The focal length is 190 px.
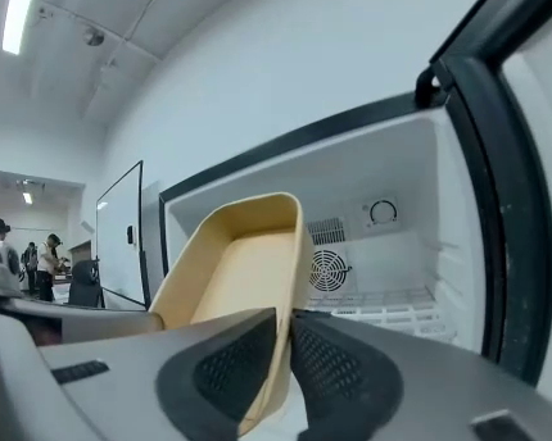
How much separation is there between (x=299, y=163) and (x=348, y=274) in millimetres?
248

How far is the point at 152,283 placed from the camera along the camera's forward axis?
3.580 ft

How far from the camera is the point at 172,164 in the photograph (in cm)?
110.9

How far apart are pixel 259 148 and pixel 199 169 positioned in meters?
0.880

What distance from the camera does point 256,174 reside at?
209 mm

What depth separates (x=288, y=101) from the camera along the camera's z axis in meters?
0.722

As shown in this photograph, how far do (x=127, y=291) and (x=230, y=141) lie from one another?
1.214m

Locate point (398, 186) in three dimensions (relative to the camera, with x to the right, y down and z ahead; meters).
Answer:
(0.195, -0.053, 0.274)

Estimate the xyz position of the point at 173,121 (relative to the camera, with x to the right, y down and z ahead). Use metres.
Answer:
(-0.705, -0.677, 1.155)

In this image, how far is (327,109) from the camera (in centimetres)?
63.9

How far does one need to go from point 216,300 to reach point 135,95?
8.795 ft

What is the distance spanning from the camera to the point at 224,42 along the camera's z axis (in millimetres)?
977

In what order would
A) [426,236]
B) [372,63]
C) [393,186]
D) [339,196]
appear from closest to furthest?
1. [426,236]
2. [393,186]
3. [339,196]
4. [372,63]

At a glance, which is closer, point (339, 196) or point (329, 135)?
point (329, 135)

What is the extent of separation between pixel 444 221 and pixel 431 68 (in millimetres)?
130

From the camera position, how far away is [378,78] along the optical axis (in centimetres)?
54.6

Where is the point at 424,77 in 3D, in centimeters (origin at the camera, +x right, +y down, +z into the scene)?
(10.9, -10.5, 10.0)

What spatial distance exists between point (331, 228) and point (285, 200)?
23.8 cm

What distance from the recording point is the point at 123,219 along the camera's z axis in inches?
45.61

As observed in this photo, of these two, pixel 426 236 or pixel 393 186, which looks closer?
pixel 426 236

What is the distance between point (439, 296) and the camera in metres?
0.185

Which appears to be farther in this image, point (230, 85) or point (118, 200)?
point (118, 200)

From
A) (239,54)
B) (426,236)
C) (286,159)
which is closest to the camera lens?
(286,159)
